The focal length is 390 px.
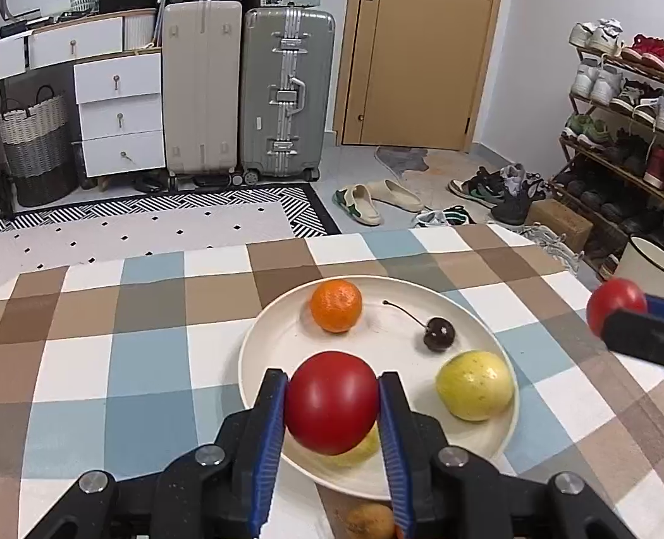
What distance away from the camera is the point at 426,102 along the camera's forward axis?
2086 millimetres

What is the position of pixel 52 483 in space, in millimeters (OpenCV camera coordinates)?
(-176, 133, 169)

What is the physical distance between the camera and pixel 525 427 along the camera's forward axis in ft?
0.822

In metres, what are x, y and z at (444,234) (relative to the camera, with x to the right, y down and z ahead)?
(0.140, -0.044, 0.471)

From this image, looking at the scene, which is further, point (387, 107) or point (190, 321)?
point (387, 107)

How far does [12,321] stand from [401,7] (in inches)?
84.03

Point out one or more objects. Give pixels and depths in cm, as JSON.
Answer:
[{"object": "plate", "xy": [279, 338], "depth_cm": 29.1}, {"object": "stem", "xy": [439, 333], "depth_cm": 29.5}, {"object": "yellow-green fruit", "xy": [475, 385], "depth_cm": 22.6}, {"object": "checked tablecloth", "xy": [45, 366], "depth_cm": 23.9}, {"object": "round red fruit", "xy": [331, 412], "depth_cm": 10.4}]

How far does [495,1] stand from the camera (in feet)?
5.750

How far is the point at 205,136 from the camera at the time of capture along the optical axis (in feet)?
4.630

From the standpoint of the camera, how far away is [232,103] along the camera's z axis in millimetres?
1364

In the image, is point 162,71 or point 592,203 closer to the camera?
point 162,71

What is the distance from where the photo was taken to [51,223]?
3.900 feet

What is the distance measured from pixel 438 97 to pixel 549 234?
1.234 m

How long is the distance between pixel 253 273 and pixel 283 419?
0.266 m

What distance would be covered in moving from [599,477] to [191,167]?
5.177 feet

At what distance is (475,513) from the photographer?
59 millimetres

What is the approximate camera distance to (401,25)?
1.765 metres

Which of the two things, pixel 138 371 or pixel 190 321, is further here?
pixel 190 321
